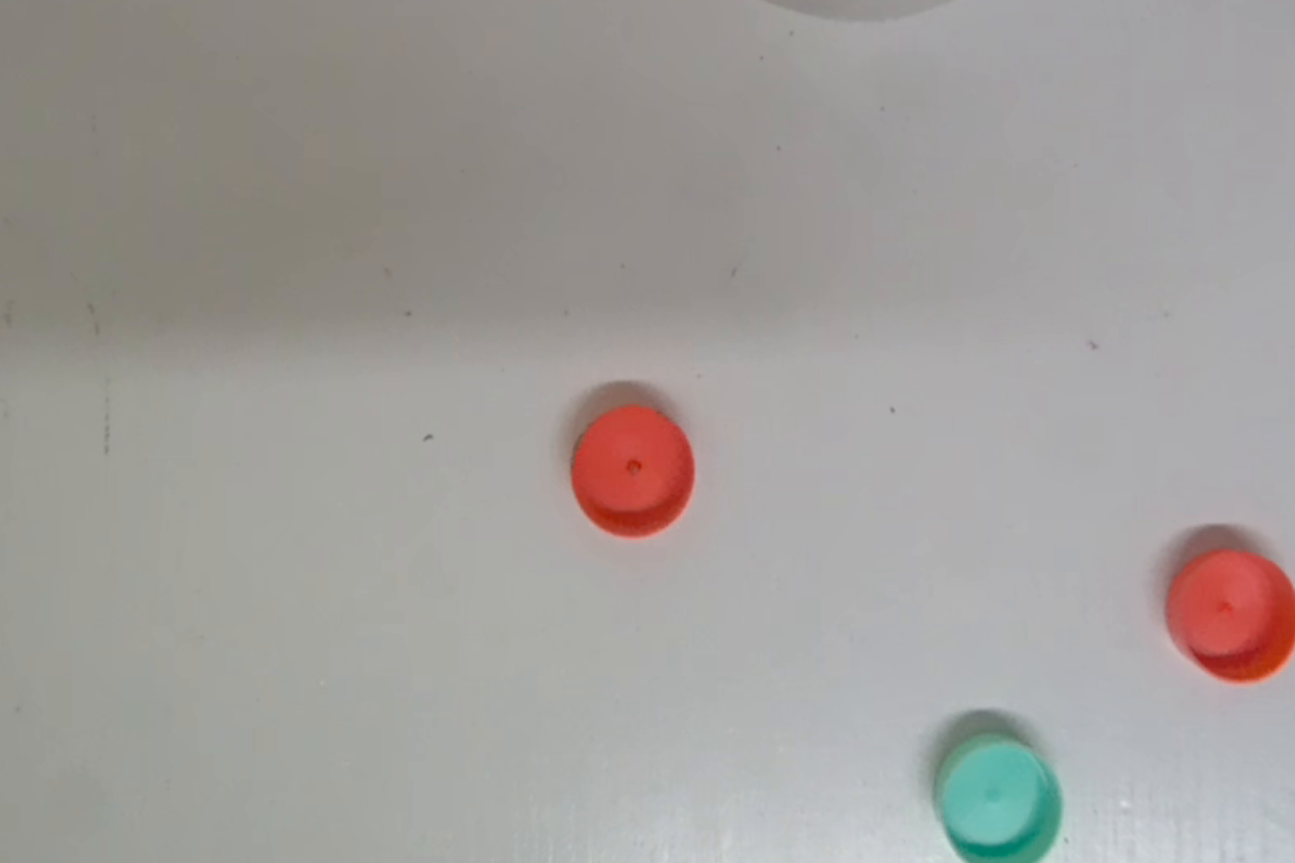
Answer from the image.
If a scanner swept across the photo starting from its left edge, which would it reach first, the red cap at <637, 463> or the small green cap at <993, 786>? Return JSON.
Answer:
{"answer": "the red cap"}
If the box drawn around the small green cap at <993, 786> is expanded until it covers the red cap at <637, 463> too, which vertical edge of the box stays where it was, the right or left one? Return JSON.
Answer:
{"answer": "right"}
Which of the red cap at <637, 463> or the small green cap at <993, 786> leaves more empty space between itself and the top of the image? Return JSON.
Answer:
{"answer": "the small green cap"}
